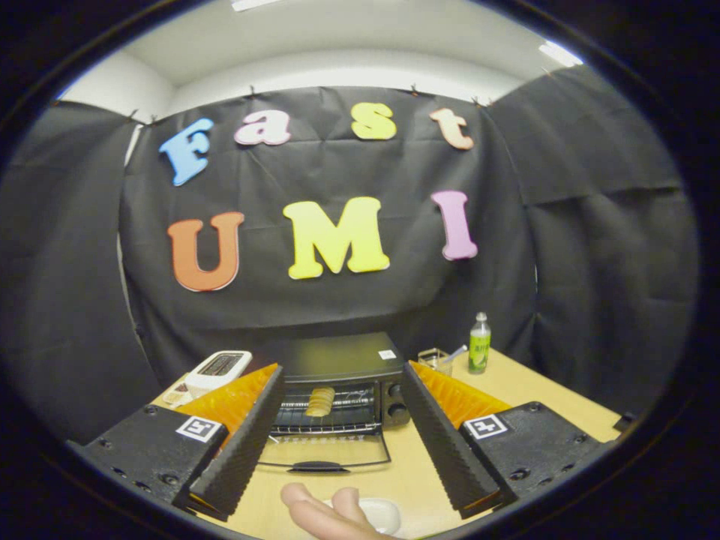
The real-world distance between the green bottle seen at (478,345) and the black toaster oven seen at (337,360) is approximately 387 mm.
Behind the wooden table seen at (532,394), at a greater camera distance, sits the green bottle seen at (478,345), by 167 mm.
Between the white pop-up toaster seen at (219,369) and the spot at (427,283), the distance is 709 mm.
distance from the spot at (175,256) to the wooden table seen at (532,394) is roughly 1205 mm
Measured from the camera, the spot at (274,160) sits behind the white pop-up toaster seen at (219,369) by 376 mm.
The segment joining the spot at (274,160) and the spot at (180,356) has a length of 951 mm.
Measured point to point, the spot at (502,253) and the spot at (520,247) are 108 mm apart.
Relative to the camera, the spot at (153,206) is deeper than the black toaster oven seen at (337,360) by 251 mm.
